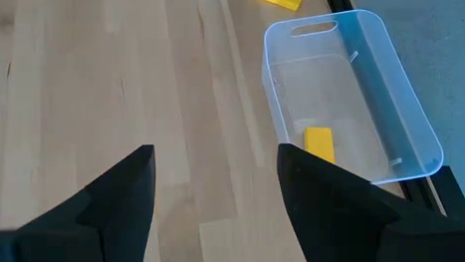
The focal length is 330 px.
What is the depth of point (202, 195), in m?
0.386
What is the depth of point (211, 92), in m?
0.435
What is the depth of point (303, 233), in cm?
9.0
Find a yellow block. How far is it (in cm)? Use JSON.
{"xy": [320, 141], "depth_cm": 38.3}
